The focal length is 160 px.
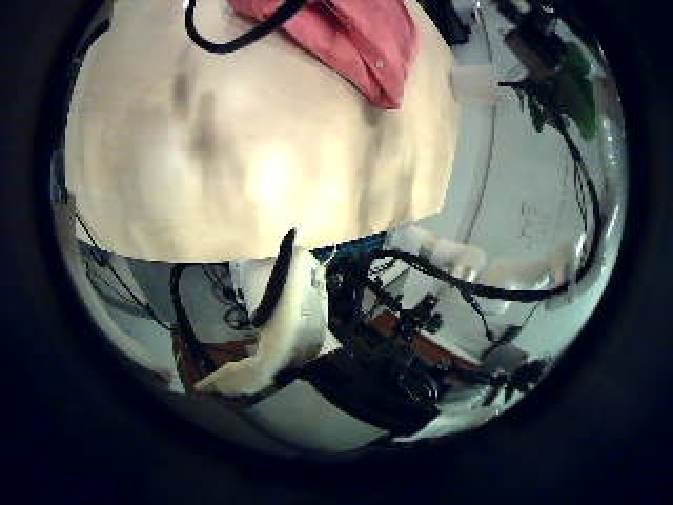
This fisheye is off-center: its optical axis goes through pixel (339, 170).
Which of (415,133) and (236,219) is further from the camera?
(415,133)

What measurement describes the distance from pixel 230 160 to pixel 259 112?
2.84 inches

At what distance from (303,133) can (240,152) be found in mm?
92

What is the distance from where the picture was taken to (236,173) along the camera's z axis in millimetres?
184

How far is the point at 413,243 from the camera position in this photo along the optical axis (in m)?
0.449

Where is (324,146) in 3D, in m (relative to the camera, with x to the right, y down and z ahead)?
(-0.023, -0.039, 0.254)

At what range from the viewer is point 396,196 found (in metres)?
0.415

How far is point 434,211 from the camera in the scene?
2.130 feet

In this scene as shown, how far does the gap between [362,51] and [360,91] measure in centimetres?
7.5

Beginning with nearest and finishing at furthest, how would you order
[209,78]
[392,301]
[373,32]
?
[209,78]
[373,32]
[392,301]

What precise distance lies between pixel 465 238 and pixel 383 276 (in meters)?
0.692

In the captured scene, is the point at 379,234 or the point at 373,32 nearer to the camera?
the point at 373,32

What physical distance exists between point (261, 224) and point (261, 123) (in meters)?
0.145

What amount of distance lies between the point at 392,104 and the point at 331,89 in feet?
0.370

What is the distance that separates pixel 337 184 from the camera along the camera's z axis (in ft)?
0.935

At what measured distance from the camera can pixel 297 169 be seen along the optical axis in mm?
234

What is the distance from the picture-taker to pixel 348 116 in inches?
10.54

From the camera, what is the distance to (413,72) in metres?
0.361

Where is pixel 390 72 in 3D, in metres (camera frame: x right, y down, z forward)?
(0.084, -0.162, 0.230)

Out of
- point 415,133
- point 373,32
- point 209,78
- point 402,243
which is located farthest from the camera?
point 402,243

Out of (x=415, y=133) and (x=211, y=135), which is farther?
(x=415, y=133)

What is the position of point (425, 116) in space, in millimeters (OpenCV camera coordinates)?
(264, -164, 433)

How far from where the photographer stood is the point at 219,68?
0.462ft
